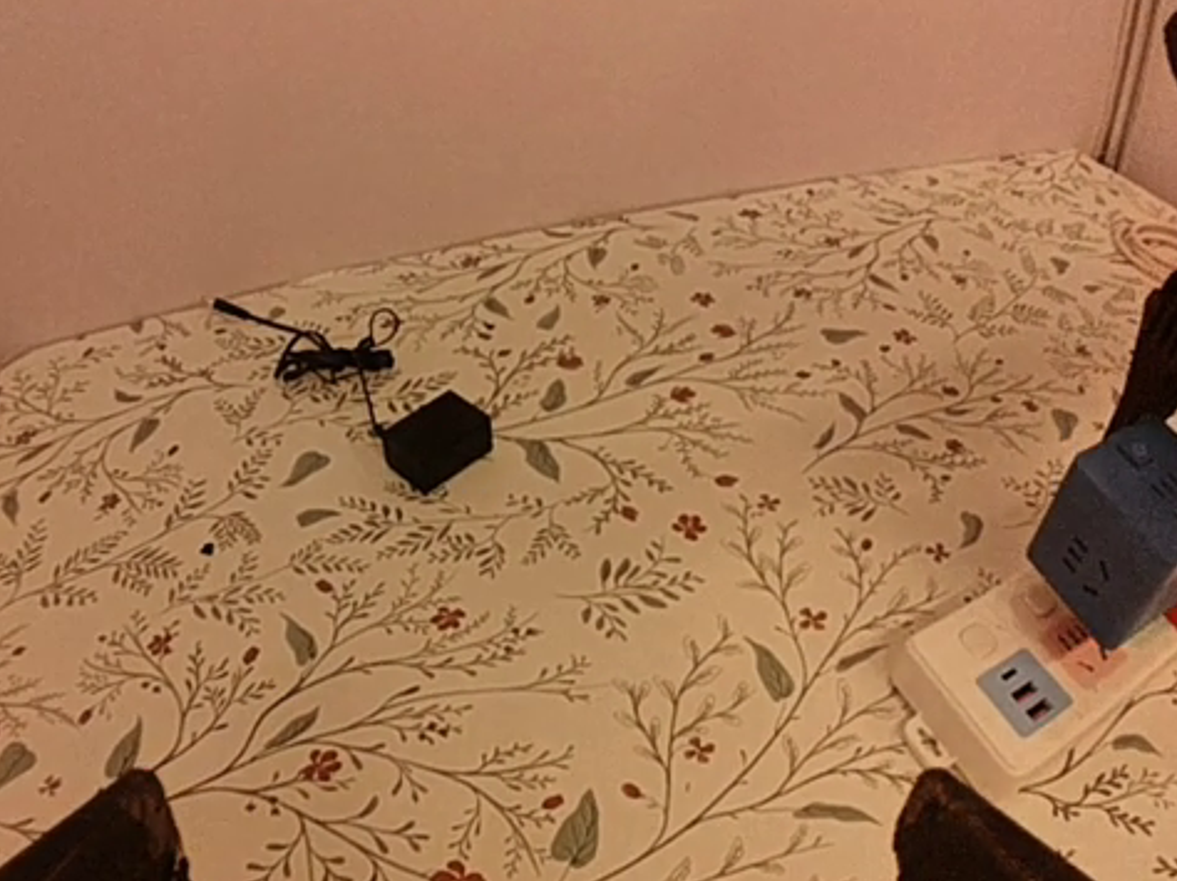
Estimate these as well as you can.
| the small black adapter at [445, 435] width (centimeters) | 6 |
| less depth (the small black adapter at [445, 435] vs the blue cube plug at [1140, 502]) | blue cube plug |
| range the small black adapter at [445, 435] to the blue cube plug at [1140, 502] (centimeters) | 33 |
